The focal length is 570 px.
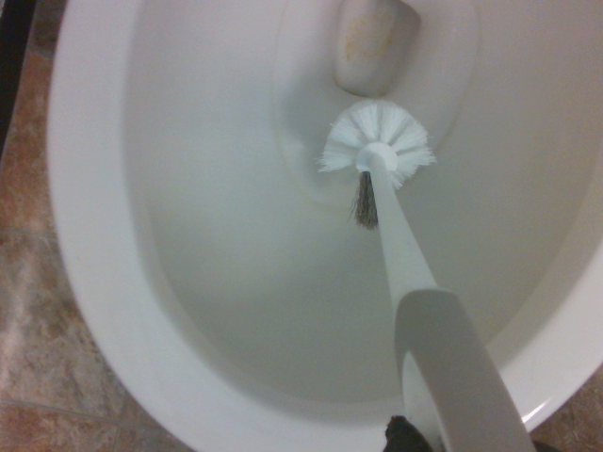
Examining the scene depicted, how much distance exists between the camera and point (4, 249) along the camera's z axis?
1.876 feet

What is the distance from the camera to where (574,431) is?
0.72 meters

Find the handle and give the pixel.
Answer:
[408, 259]

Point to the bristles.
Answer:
[379,121]
